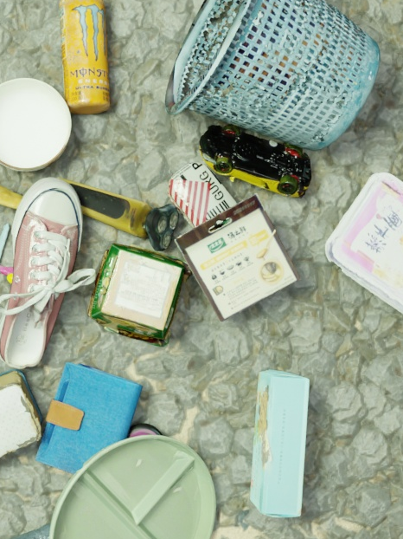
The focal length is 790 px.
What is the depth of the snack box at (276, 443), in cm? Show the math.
Edges: (284, 371), (275, 517)
True span ≈ 18.3 cm
Apparent span = √((284 - 275)² + (517 - 371)²) = 146 px
Distance = focal length · true span / apparent span = 790 · 18.3 / 146 = 99.0 cm
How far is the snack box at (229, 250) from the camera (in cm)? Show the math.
Edges: (218, 214), (265, 298)
True span ≈ 11.8 cm
Apparent span = √((265 - 218)² + (298 - 214)²) = 96 px
Distance = focal length · true span / apparent span = 790 · 11.8 / 96 = 97.1 cm
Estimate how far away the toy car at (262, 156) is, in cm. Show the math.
Edges: (199, 141), (311, 177)
True span ≈ 15.1 cm
Apparent span = √((311 - 199)² + (177 - 141)²) = 118 px
Distance = focal length · true span / apparent span = 790 · 15.1 / 118 = 101.1 cm
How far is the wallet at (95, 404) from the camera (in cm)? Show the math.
Edges: (103, 371), (71, 473)
True span ≈ 13.3 cm
Apparent span = √((103 - 71)² + (473 - 371)²) = 107 px
Distance = focal length · true span / apparent span = 790 · 13.3 / 107 = 98.2 cm
